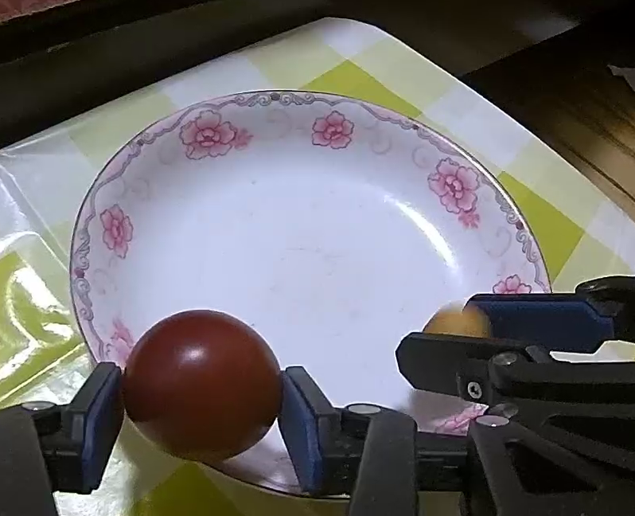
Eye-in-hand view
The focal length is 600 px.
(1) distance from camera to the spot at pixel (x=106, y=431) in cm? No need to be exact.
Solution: It's roughly 11 centimeters from the lens.
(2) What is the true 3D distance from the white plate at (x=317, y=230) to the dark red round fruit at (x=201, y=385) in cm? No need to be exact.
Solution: I'd say 14 centimeters.
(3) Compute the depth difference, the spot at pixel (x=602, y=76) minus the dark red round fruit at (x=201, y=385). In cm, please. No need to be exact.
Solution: By about 94 centimeters.
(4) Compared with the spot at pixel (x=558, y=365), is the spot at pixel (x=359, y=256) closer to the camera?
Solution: No
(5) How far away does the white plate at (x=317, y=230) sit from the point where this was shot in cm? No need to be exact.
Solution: Approximately 25 centimeters.
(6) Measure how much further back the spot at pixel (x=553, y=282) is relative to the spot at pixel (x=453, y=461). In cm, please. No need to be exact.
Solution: I'd say 17 centimeters.
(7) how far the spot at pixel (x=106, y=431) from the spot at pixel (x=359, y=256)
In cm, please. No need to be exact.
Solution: 15 centimeters or so.
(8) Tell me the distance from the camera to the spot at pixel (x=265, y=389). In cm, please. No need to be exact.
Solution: Approximately 13 centimeters.
